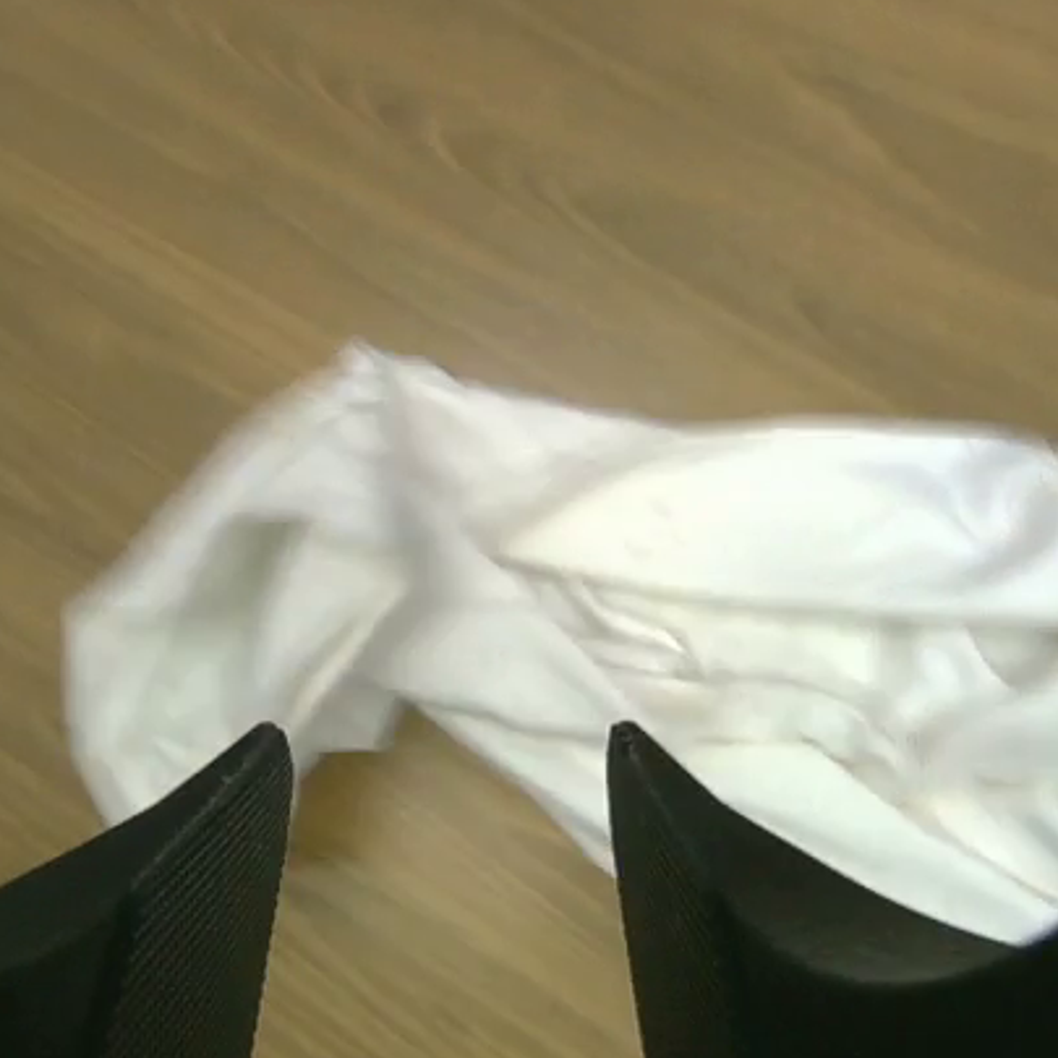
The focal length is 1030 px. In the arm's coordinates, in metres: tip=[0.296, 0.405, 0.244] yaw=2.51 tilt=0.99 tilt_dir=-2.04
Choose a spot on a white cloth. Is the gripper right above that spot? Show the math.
White cloth: at (996, 670)
Where the gripper would land: (618, 728)
Offset right in the image ≈ 0.127 m
Offset up in the image ≈ 0.018 m
Image right, in the arm's axes = (cos(yaw), sin(yaw)) = (cos(2.51), sin(2.51)) = (-0.807, 0.590)
Image up, in the arm's axes = (-sin(yaw), cos(yaw)) = (-0.590, -0.807)
Move = offset right * image right + offset up * image up = 0.127 * (-0.807, 0.590) + 0.018 * (-0.590, -0.807) = (-0.113, 0.060) m
Target = tip + move = (0.296, 0.405) + (-0.113, 0.060) = (0.183, 0.465) m
Length of the move = sqrt((-0.113)^2 + 0.060^2) = 0.128 m
Lined up (within 0.02 m)? 0.128 >= 0.02, so no
